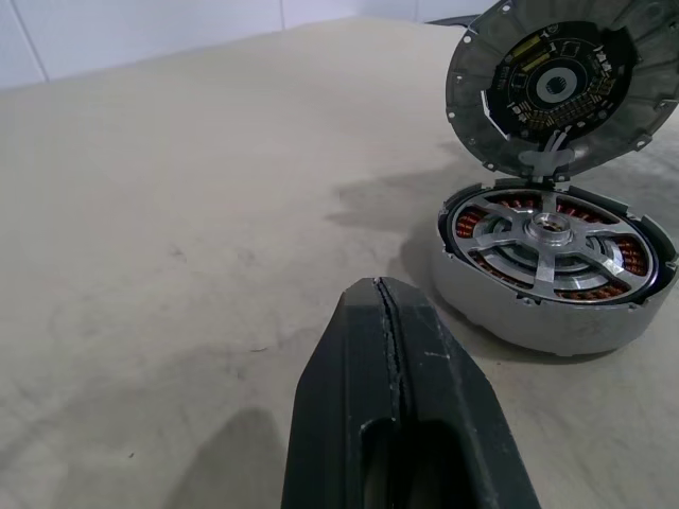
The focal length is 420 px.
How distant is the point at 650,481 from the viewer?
0.385 ft

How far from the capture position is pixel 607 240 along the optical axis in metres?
0.17

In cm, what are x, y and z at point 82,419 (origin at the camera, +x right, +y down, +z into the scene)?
(-8.7, 5.5, 13.9)

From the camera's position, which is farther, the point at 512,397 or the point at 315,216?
the point at 315,216

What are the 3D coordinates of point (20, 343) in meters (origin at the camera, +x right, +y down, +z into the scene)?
(-0.128, 0.035, 0.165)

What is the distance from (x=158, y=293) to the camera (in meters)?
0.19

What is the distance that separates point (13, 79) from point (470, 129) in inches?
21.73

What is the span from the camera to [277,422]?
138mm

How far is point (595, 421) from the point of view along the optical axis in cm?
13.4

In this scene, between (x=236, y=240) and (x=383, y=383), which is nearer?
(x=383, y=383)

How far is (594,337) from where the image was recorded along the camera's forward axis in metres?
0.14

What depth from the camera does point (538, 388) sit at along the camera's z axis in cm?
14.5

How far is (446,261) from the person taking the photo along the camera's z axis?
0.17m

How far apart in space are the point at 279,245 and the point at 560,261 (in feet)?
0.42

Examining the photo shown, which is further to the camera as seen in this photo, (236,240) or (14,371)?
(236,240)

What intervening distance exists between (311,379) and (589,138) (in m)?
0.17

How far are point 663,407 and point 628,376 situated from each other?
0.044 ft
